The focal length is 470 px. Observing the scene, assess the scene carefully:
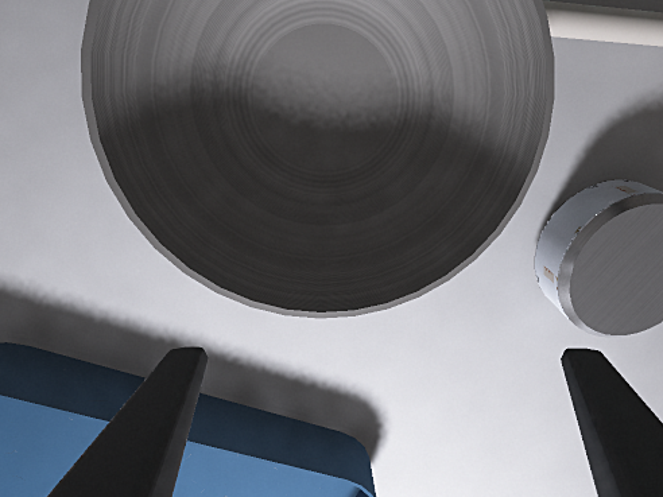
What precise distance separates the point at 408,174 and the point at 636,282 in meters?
0.135

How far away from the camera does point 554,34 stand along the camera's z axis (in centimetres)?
20.6

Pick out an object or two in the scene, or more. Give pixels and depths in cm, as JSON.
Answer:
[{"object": "marker", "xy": [638, 26], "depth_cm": 20.3}, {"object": "can", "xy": [620, 257], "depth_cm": 22.9}, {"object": "bowl", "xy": [318, 94], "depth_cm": 21.8}, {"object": "tray", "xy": [210, 489], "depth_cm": 31.3}]

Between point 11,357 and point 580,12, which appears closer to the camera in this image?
point 580,12

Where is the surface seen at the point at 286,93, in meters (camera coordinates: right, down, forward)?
(-0.021, -0.072, 0.217)

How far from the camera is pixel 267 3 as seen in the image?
0.199 metres

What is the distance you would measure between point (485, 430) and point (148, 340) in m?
0.223

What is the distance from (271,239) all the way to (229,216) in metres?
0.022

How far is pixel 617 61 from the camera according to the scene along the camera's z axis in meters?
0.223

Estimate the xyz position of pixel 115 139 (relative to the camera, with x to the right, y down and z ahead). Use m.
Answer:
(-0.078, -0.040, 0.175)

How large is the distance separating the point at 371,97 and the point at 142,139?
0.102 meters

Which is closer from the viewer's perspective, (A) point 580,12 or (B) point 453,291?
(A) point 580,12

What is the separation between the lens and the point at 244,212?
0.728ft

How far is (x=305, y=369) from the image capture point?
0.285m

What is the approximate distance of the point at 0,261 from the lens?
246mm

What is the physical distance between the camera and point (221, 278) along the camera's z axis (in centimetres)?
19.6

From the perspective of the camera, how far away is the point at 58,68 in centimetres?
21.1
